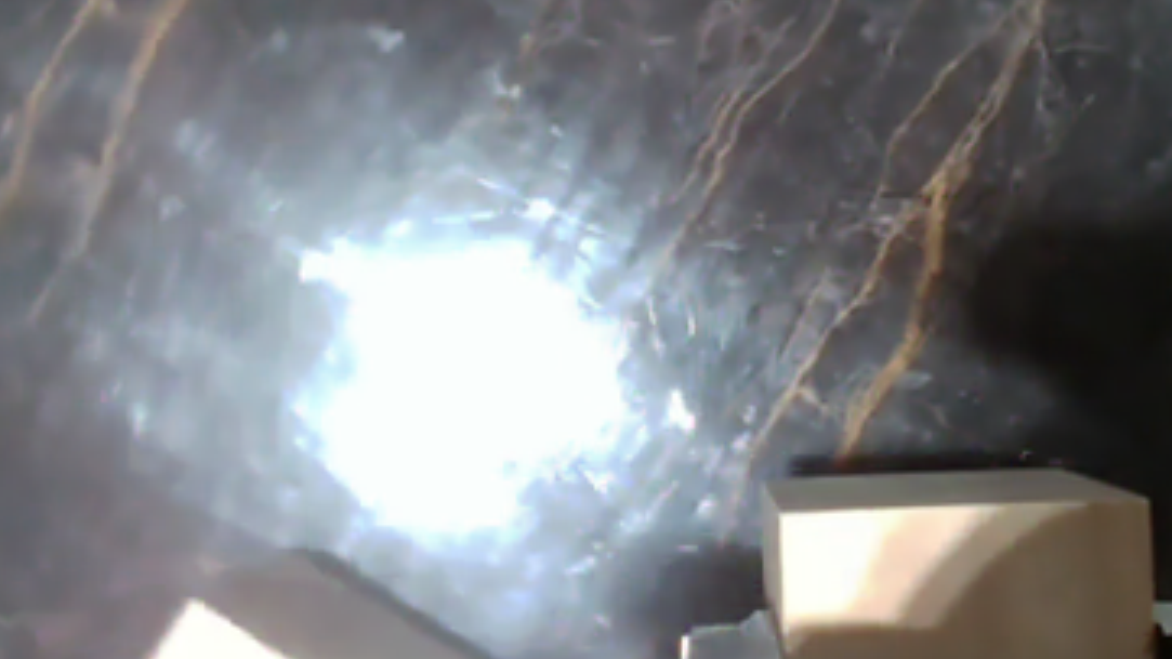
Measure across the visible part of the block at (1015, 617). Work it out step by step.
Actual span ≈ 4.7 cm
Endpoints: (779, 625), (1152, 613)
Span in the image = √((1152 − 779)² + (625 − 613)²) = 373 px
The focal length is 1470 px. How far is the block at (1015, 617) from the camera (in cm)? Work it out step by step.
Depth = focal length × actual span / span in the image = 1470 × 4.7 / 373 = 18.5 cm
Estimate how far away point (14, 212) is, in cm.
27.2
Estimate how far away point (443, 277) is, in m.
0.27
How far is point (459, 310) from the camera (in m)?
0.27
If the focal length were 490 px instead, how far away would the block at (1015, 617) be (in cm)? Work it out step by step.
Depth = focal length × actual span / span in the image = 490 × 4.7 / 373 = 6.2 cm
